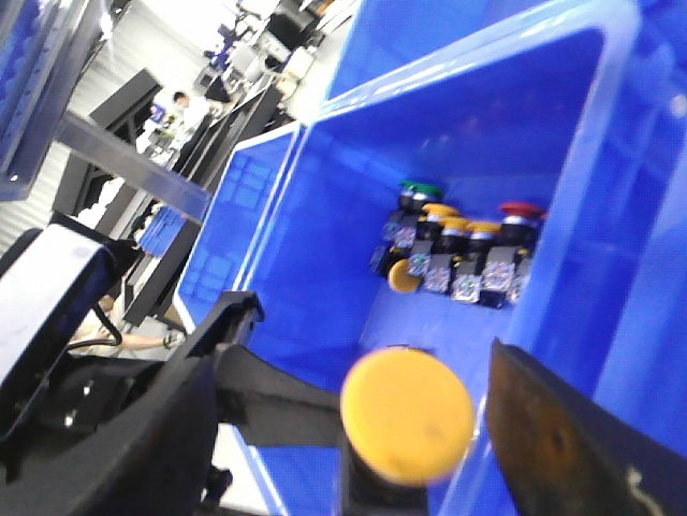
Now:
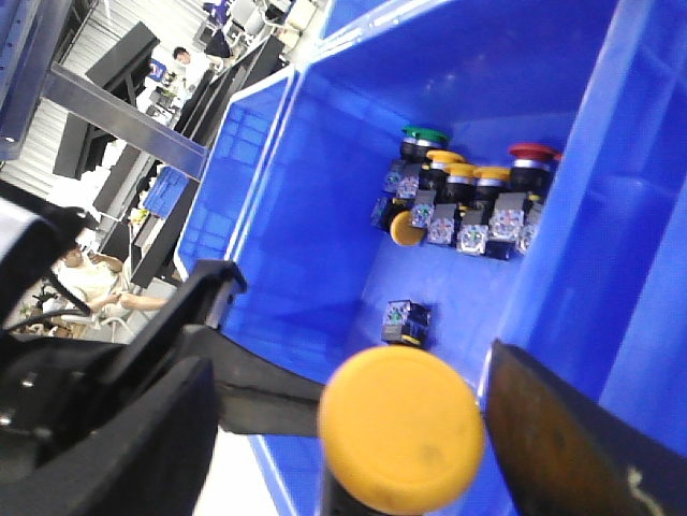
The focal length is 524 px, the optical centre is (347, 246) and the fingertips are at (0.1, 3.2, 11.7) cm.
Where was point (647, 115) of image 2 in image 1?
[615, 190]
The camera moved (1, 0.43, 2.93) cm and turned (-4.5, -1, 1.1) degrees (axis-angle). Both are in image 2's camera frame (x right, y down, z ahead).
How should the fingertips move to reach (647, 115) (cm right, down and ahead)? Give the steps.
Same point in image 1: (615, 190)
Lens distortion: small
Corrected for the turn = (615, 190) rotated by (4.5, 1, -1.1) degrees = (628, 142)
Shift in y = 142 - 115 = 27 px
Pixels from centre = 142 - 246 = -104 px
Depth = (focal length * move down - pixels from centre * move ahead) / shift = (524 * 0.43 - (-104) * 2.93) / 27 = (225.32 - (-304.72)) / 27 = 530.04 / 27 = 19.6 cm
Right of the camera ≈ 11.1 cm
Down from the camera ≈ -4.8 cm
Offset = (right, down, depth) - fingertips = (11.1, -4.8, 19.6) - (0.1, 3.2, 11.7) = (11.0, -8.0, 7.9) cm
Would closing now pinch that exact spot? no
